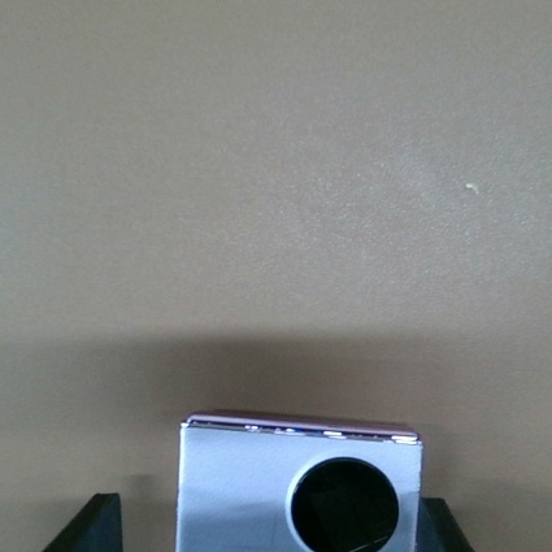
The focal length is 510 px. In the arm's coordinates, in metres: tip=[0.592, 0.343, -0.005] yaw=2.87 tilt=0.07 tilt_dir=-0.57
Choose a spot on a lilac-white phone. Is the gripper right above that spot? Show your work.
Lilac-white phone: pixel (296, 520)
Where the gripper would land: (271, 507)
Gap right in the picture ≈ 0.010 m
Gap up in the picture ≈ 0.002 m
Picture right, in the arm's axes = (cos(yaw), sin(yaw)) = (cos(2.87), sin(2.87)) = (-0.963, 0.268)
Picture up, in the arm's axes = (-sin(yaw), cos(yaw)) = (-0.268, -0.963)
Move = gap right · picture right + gap up · picture up = 0.010 · (-0.963, 0.268) + 0.002 · (-0.268, -0.963) = (-0.010, 0.001) m
New position = tip + move = (0.592, 0.343) + (-0.010, 0.001) = (0.582, 0.344) m
Length of the move = √((-0.010)² + 0.001²) = 0.010 m
Lined up (within 0.02 m)? 0.010 < 0.02, so yes
